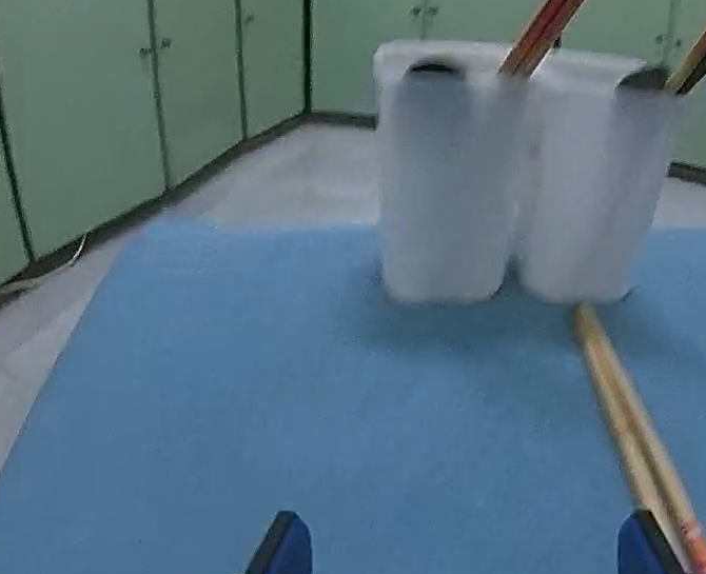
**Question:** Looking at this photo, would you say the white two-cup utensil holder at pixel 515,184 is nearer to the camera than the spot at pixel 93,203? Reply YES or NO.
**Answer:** YES

